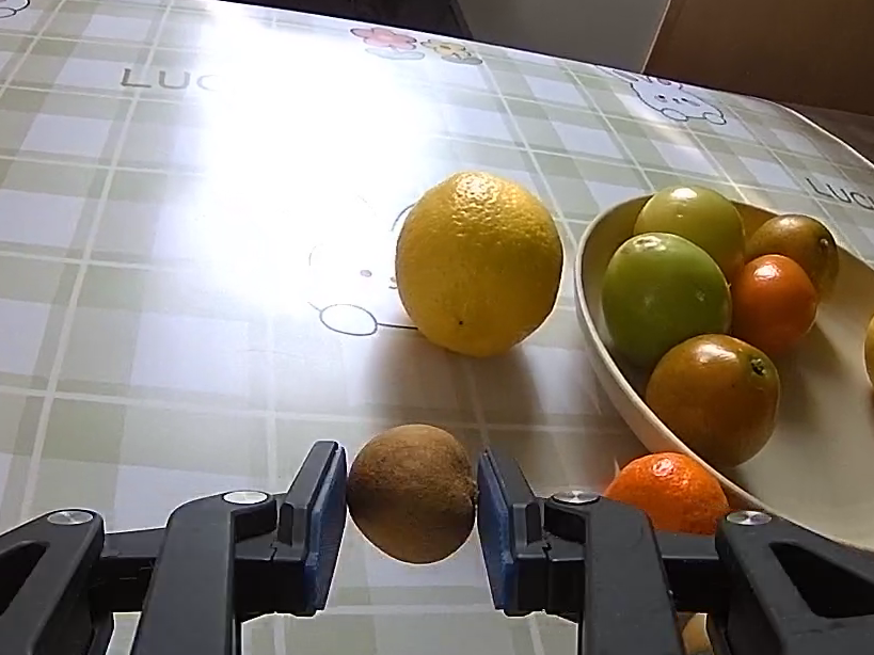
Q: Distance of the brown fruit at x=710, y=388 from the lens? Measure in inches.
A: Its depth is about 8.4 inches.
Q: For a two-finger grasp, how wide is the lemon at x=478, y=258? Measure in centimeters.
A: Approximately 5.1 centimeters.
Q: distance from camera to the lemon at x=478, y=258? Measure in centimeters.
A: Roughly 23.0 centimeters.
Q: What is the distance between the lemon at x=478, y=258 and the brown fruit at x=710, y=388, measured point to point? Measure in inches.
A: About 3.0 inches apart.
